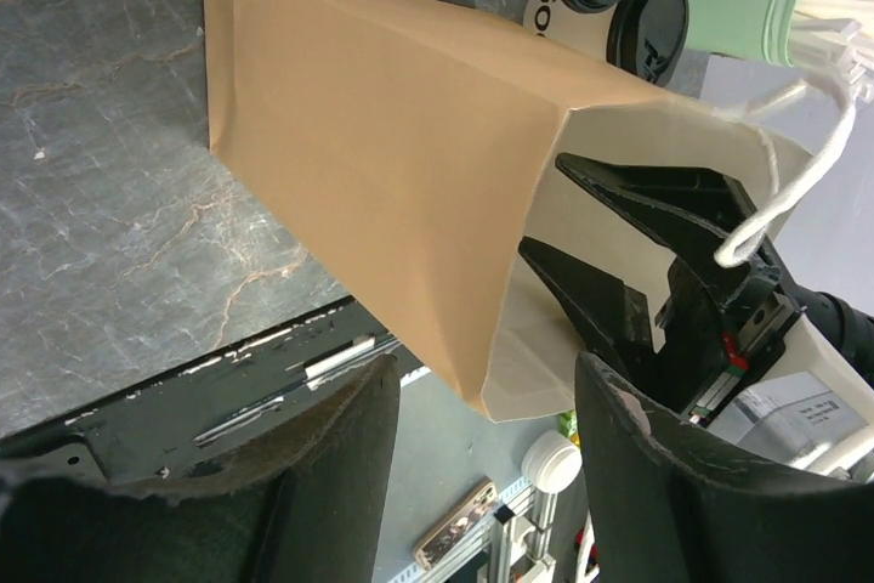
(1) In the direction the fingers point, how far is the black lid at pixel (635, 41) ahead of the jaws?
Solution: 0.303 metres
(2) If the hand keeps moving straight where it points, how far until the fingertips are level with the paper bag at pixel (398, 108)?
Solution: 0.087 metres
(3) Work out how far left or right the paper bag is from the claw.
Solution: 0.030 metres to the left
(4) For alignment with the black lid at pixel (635, 41), would you move the gripper left or right?
Solution: right
